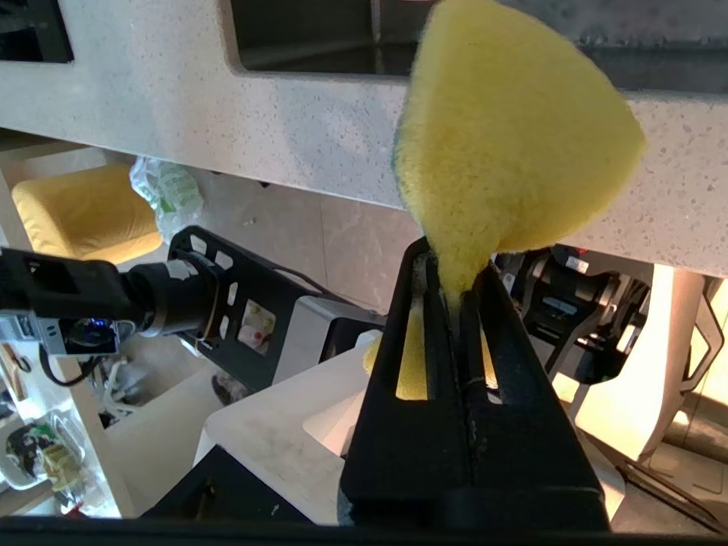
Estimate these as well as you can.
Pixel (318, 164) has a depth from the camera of 44.7cm.
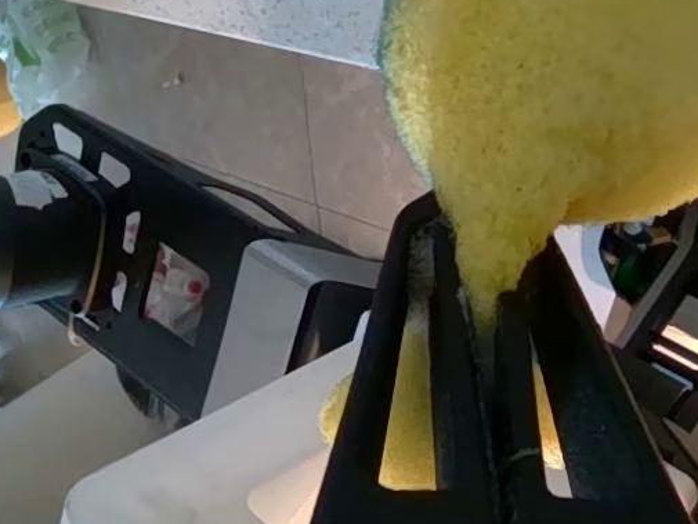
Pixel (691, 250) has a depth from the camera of 100.0cm.
